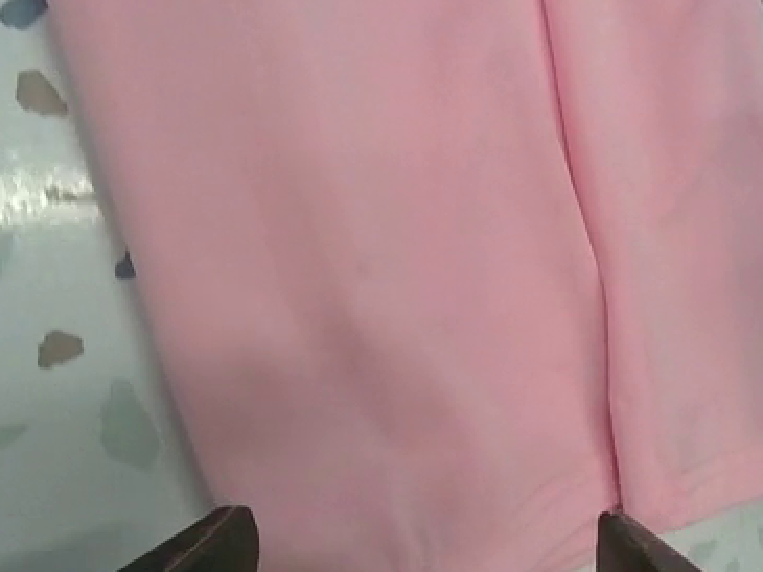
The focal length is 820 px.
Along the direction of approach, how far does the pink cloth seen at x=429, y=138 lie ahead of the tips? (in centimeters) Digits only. 12.7
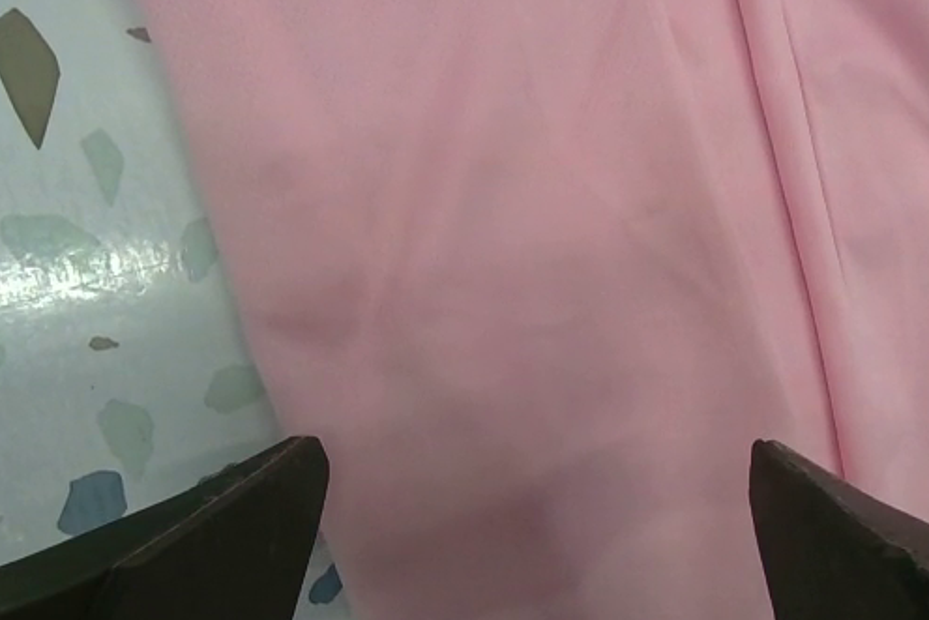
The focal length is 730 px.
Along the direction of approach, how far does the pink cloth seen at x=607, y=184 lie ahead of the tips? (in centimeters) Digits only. 7.6
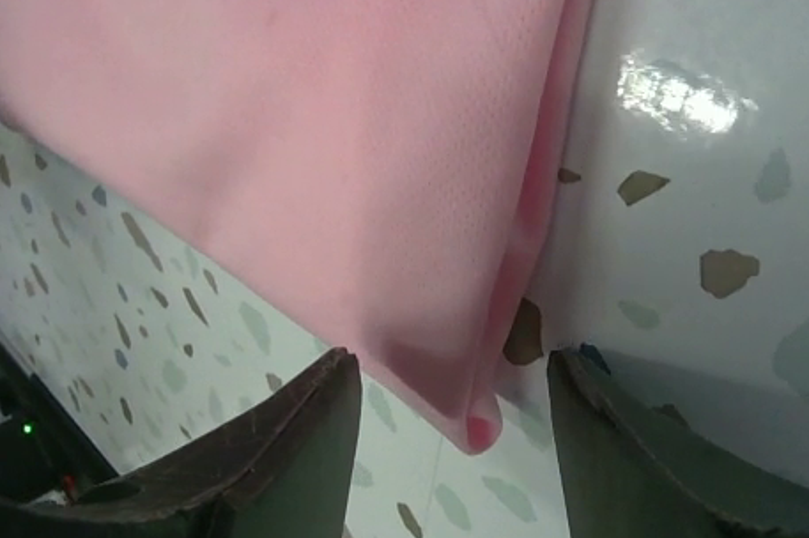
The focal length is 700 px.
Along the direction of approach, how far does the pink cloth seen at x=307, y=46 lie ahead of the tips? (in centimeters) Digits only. 4.5
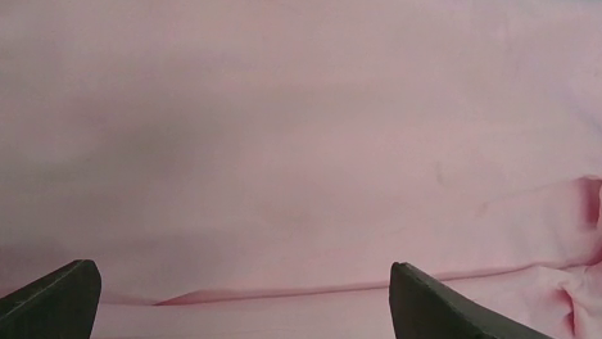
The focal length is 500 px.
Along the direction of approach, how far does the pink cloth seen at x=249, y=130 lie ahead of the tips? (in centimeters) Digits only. 8.0
